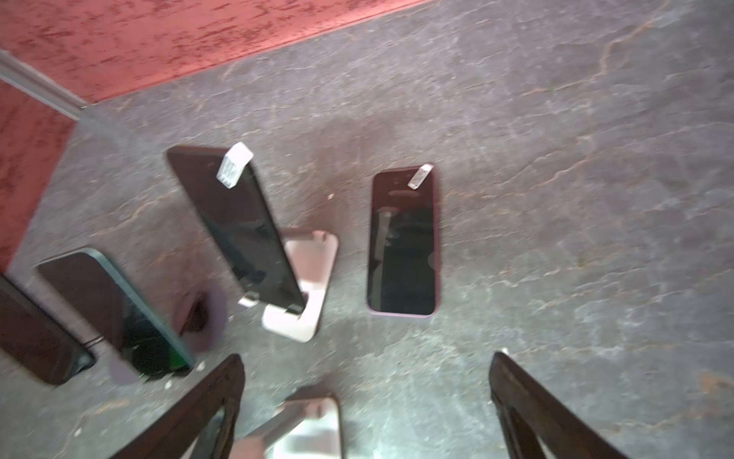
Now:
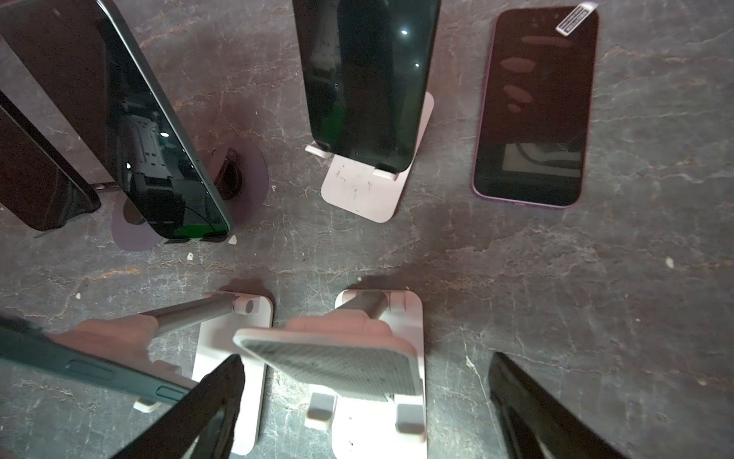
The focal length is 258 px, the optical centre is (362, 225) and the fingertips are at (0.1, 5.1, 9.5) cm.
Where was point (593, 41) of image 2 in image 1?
[432, 190]
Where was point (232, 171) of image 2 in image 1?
[200, 308]
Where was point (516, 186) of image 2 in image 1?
[395, 301]
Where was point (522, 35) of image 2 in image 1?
[389, 190]
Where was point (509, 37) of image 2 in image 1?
[381, 192]
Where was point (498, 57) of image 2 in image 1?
[375, 207]
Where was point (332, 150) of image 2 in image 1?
[260, 299]
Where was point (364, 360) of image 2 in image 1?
out of view
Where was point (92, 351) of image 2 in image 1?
out of view
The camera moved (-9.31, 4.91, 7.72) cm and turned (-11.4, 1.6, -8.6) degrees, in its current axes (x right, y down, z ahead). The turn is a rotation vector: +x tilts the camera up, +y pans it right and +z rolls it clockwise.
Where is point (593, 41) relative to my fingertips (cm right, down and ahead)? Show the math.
In image 1: (432, 190)
Lens distortion: small
With the camera's turn undone = (432, 190) rotated by (11.4, -1.6, 8.6) degrees = (436, 147)
Shift in x = 436 - 593 = -157 px
Pixels from centre = 436 - 362 = 74 px
Depth = (focal length · move right - pixels from centre · move ahead) / shift = (258 · (-9.31) - 74 · 7.72) / (-157) = (-2401.98 - 571.28) / (-157) = -2973.26 / (-157) = 18.9 cm
Right of the camera ≈ 17.0 cm
Down from the camera ≈ -12.6 cm
Offset = (right, down, depth) - fingertips = (17.0, -12.6, 18.9) - (0.1, 5.1, 9.5) = (16.9, -17.7, 9.4) cm
Between the fingers? no
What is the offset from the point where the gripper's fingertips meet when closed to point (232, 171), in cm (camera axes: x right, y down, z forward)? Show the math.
In image 1: (200, 308)
Lens distortion: small, but non-square pixels can throw off triangulation
Depth ≈ 24.7 cm
Right of the camera ≈ -12.4 cm
Down from the camera ≈ -4.7 cm
Offset = (right, down, depth) - fingertips = (-12.4, -4.7, 24.7) - (0.1, 5.1, 9.5) = (-12.5, -9.8, 15.2) cm
Between the fingers? no
